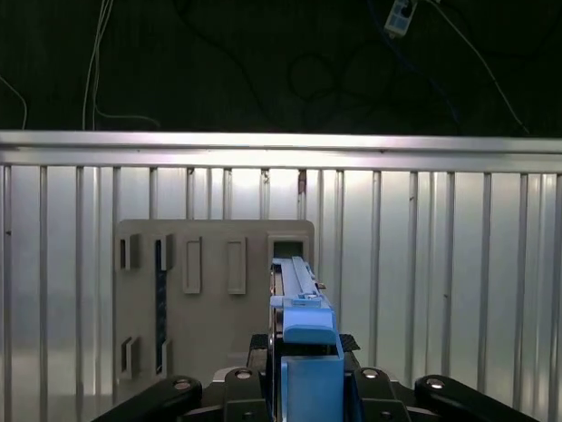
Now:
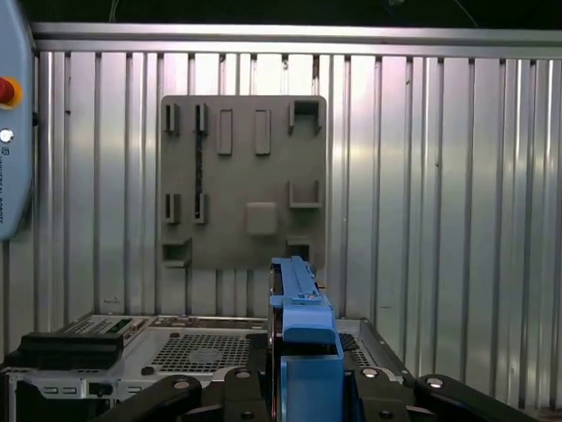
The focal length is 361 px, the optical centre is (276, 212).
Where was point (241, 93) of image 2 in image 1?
[213, 216]
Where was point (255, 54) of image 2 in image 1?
[229, 169]
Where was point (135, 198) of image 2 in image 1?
[89, 338]
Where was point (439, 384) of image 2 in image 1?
on the gripper
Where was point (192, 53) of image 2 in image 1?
[154, 168]
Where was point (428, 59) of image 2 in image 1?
[436, 173]
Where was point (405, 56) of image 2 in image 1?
[409, 171]
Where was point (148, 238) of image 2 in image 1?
[104, 384]
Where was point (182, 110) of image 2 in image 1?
[142, 238]
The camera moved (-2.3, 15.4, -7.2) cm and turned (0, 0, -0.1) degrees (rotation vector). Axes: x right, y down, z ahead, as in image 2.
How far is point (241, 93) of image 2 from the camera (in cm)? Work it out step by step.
Match in image 1: (213, 216)
Lens distortion: small
With the camera's turn undone = (213, 216) rotated by (0, 0, 0.1) degrees = (213, 216)
Parallax in y = 216 - 93 = 123 px
Pixels from centre = 216 - 212 = 4 px
Depth = (focal length * move down - pixels from centre * move ahead) / parallax = (361 * 15.4 - 4 * (-7.2)) / 123 = (5559.4 - (-28.8)) / 123 = 5588.2 / 123 = 45.4 cm
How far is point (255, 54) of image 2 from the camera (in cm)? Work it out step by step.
Match in image 1: (229, 169)
Lens distortion: small
With the camera's turn undone = (229, 169) rotated by (0, 0, 0.1) degrees = (229, 169)
Parallax in y = 169 - 54 = 115 px
Pixels from centre = 169 - 212 = -43 px
Depth = (focal length * move down - pixels from centre * move ahead) / parallax = (361 * 15.4 - (-43) * (-7.2)) / 115 = (5559.4 - 309.6) / 115 = 5249.8 / 115 = 45.7 cm
